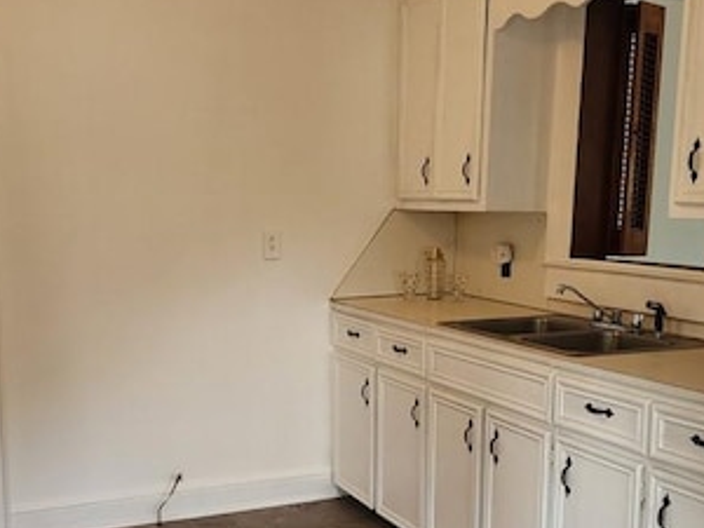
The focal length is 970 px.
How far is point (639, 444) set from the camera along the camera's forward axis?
96.0 inches

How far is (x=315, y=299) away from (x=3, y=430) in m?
1.38

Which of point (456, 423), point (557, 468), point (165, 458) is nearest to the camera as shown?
point (557, 468)

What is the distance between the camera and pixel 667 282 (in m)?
3.21

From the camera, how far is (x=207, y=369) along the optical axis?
156 inches

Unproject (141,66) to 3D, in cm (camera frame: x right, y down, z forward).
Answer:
(-80, -74, 377)

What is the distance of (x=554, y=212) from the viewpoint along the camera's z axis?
3741mm

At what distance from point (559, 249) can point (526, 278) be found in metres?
0.26

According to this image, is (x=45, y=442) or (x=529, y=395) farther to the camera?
(x=45, y=442)

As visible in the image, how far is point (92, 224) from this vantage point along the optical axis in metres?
3.72

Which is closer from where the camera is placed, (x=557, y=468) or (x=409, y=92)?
(x=557, y=468)

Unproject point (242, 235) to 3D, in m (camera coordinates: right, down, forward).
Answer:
(-0.45, -0.11, 3.99)

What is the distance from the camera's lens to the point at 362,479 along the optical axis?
393 cm

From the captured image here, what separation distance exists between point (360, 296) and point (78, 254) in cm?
122

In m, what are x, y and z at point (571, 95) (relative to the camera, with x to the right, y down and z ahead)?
(0.80, -0.61, 3.65)

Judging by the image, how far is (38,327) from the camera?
365 cm

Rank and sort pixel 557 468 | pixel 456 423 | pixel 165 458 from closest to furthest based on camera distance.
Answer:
pixel 557 468 → pixel 456 423 → pixel 165 458

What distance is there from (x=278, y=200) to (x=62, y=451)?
133cm

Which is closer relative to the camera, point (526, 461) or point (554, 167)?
point (526, 461)

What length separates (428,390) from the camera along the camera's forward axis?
343 centimetres

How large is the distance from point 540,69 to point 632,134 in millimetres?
433

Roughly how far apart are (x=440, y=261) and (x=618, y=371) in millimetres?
1869

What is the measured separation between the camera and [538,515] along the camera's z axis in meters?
2.82
